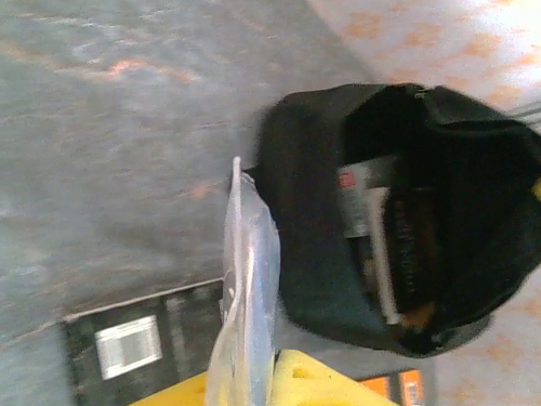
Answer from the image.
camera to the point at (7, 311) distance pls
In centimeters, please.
22.3cm.
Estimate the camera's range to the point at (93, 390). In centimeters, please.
24.0cm.
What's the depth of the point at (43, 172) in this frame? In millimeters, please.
256mm.
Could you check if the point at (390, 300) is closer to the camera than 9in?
No.
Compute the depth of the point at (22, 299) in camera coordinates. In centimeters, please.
23.1cm.
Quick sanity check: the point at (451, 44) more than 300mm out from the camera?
Yes.
